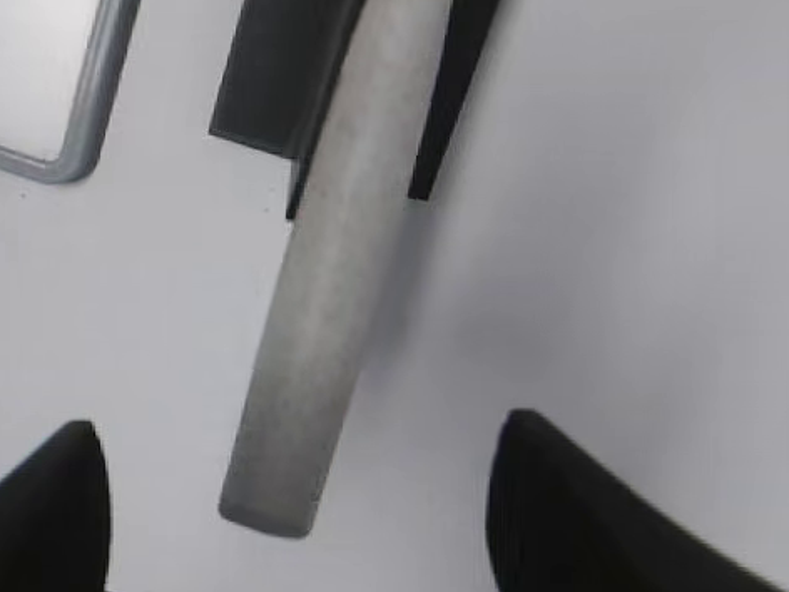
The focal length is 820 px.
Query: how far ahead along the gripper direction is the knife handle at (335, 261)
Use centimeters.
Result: 3.2
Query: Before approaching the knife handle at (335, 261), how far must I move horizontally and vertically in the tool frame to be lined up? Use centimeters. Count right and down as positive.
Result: (0.6, -2.3)
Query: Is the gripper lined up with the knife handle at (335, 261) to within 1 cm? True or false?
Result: False.
